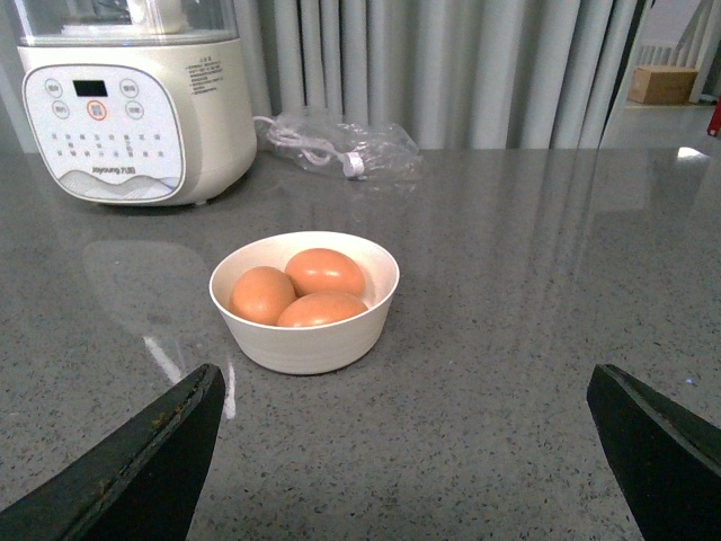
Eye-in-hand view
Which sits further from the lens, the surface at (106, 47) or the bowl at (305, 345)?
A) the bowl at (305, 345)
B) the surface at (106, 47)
B)
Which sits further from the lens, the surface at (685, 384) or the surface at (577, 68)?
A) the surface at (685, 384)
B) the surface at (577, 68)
B)
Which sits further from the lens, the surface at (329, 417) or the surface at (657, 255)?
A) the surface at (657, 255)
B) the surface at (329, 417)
A)
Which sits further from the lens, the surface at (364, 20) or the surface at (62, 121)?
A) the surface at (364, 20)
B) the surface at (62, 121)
A)
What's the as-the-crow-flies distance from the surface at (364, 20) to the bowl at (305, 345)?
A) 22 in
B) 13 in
A)
